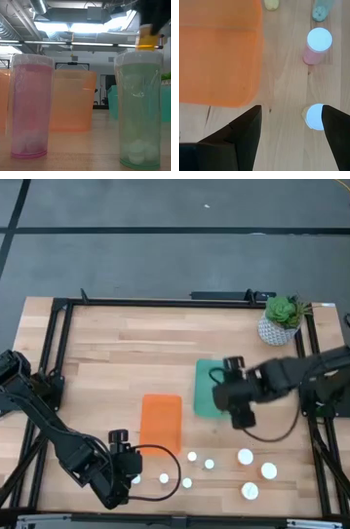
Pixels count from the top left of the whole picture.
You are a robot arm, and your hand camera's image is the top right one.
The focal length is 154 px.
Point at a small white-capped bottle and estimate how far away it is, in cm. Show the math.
Position in the image: (314, 116)
Edge pixels: (312, 104), (312, 128)
Apparent size = 128 - 104 = 24 px
Physical size ~ 2.4 cm
Depth = focal length * physical size / apparent size = 154 * 2.4 / 24 = 15.4 cm
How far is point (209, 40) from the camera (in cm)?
23.6
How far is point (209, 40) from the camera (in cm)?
23.6
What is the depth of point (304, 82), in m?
0.221
